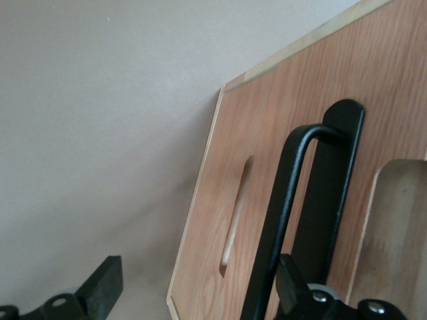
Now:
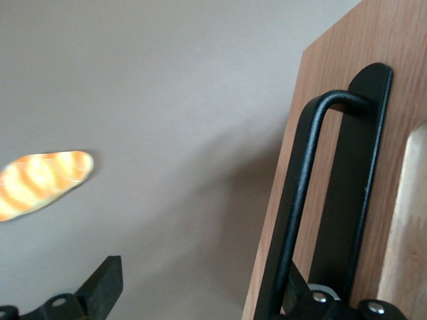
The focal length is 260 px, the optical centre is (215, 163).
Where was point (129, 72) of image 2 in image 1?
[19, 39]
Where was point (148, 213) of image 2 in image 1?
[48, 201]
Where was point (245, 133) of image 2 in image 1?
[160, 117]
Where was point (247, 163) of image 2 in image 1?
[163, 148]
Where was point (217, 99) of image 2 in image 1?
[130, 78]
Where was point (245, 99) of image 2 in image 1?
[162, 79]
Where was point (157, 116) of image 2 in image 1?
[57, 93]
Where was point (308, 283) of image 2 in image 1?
on the gripper
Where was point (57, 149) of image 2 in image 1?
out of view
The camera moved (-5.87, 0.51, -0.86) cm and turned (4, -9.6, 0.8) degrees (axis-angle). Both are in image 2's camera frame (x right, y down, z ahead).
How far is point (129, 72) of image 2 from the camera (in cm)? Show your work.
Same point in image 1: (19, 39)
Lens distortion: small
With the camera's turn undone = (19, 39) rotated by (-4, 9.6, -0.8) degrees = (83, 74)
Shift in x = 83 - 129 = -46 px
Pixels from centre = 83 - 215 = -132 px
Depth = (focal length * move right - pixels from centre * move ahead) / shift = (260 * (-5.87) - (-132) * (-0.86)) / (-46) = (-1526.2 - 113.52) / (-46) = -1639.72 / (-46) = 35.6 cm
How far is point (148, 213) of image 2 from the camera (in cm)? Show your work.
Same point in image 1: (48, 201)
Lens distortion: small
With the camera's turn undone = (48, 201) rotated by (-4, 9.6, -0.8) degrees = (103, 218)
Shift in x = 103 - 148 = -45 px
Pixels from centre = 103 - 215 = -112 px
Depth = (focal length * move right - pixels from centre * move ahead) / shift = (260 * (-5.87) - (-112) * (-0.86)) / (-45) = (-1526.2 - 96.32) / (-45) = -1622.52 / (-45) = 36.1 cm
